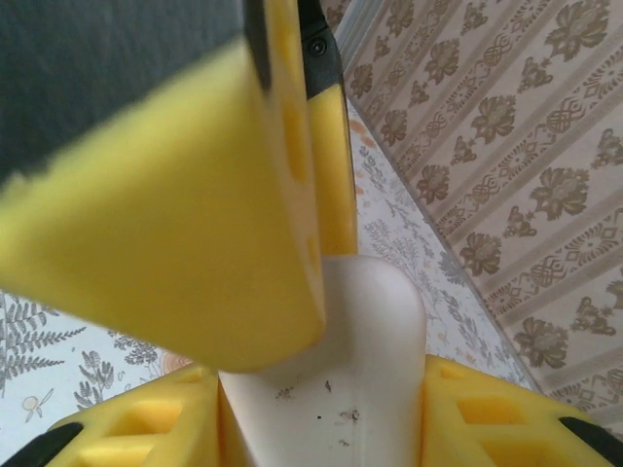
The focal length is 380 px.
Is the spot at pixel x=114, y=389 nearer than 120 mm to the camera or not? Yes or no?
No.

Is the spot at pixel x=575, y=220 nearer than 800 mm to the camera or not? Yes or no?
Yes.

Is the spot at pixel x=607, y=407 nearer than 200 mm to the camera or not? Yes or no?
No.

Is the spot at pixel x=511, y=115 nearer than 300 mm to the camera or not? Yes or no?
No.

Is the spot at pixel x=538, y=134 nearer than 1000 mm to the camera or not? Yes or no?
Yes.

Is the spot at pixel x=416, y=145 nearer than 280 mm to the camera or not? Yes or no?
No.

